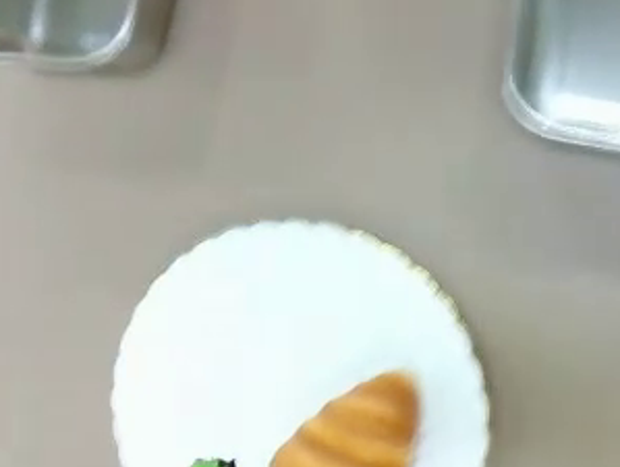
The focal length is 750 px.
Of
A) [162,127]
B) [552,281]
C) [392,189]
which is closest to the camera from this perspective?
[552,281]

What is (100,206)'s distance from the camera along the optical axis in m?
0.460

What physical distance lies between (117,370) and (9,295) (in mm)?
105

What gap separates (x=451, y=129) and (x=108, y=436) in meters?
0.281

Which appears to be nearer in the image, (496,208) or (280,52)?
(496,208)

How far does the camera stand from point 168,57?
1.478 ft

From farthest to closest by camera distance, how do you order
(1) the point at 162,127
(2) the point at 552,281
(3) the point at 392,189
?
1. (1) the point at 162,127
2. (3) the point at 392,189
3. (2) the point at 552,281

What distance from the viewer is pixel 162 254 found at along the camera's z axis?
44.6 centimetres

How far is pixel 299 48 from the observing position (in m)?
0.425

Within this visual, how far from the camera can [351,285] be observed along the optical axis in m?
0.399

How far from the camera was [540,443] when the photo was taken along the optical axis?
1.230 ft

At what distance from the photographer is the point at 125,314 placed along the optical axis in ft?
1.483

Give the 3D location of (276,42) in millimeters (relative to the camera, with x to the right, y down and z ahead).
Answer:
(-21, -111, 429)

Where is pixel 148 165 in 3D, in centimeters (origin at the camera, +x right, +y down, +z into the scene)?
(-9.9, -4.2, 45.1)

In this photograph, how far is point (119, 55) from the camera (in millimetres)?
414

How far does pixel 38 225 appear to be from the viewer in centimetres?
47.5

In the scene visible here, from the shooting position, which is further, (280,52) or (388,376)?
(280,52)

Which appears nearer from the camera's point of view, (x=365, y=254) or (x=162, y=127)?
(x=365, y=254)

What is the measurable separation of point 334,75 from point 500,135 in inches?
3.91

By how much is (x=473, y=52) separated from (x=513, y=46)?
0.059 meters

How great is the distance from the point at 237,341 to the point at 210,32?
18.4cm

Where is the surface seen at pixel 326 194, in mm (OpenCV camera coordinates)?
(9, -22, 416)

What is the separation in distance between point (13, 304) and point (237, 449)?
0.186 meters
